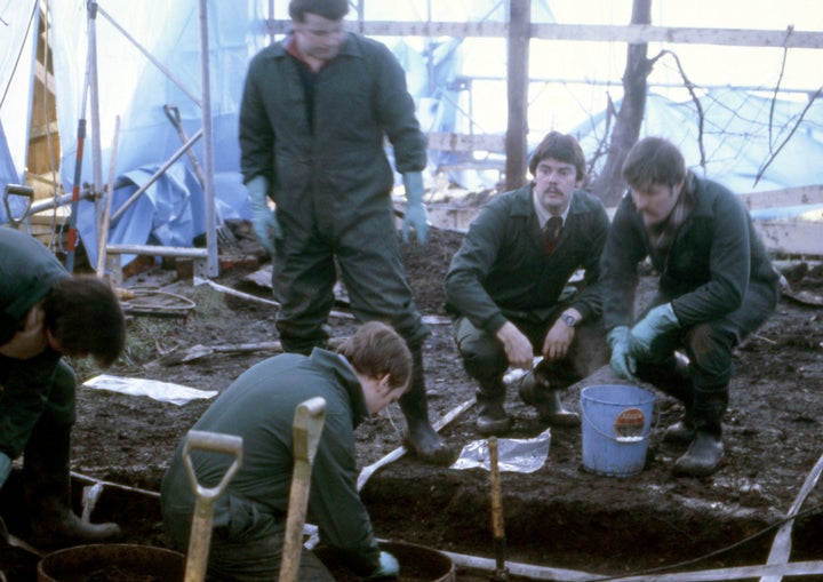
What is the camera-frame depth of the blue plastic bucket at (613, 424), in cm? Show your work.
Opposite edges: (617, 383), (617, 477)
Physical size across the view: about 37.7 cm
Apparent size = 477 - 383 = 94 px
Focal length: about 1000 px
Depth = focal length * physical size / apparent size = 1000 * 37.7 / 94 = 401.1 cm
